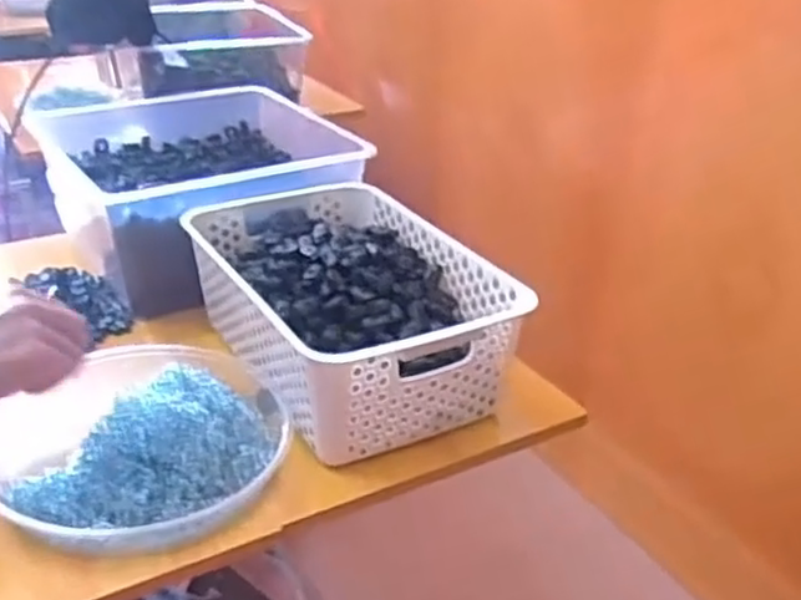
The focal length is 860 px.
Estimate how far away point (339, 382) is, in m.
0.734
